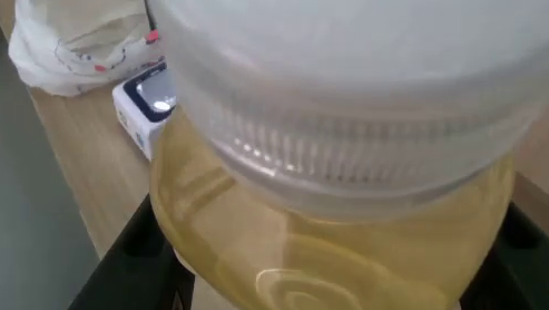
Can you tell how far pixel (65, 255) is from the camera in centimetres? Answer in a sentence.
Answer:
Relative to the camera, pixel (65, 255) sits at a depth of 111.6 cm.
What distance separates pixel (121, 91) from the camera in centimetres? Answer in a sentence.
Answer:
Measured from the camera, pixel (121, 91) is 43.9 cm away.
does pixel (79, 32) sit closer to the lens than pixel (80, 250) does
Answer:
Yep.
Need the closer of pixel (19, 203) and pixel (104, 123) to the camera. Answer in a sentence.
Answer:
The nearer to the camera, of pixel (19, 203) and pixel (104, 123), is pixel (104, 123).
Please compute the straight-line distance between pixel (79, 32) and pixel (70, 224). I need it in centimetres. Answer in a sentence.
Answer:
Pixel (79, 32) and pixel (70, 224) are 81.4 cm apart.
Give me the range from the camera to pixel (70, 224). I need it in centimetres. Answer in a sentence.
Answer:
From the viewpoint of this photo, pixel (70, 224) is 118.8 cm away.
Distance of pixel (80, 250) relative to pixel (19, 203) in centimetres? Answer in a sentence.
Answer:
Going straight from pixel (19, 203) to pixel (80, 250) covers 28.3 cm.
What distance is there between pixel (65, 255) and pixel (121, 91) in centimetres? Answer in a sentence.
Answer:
The 3D distance between pixel (65, 255) and pixel (121, 91) comes to 90.0 cm.
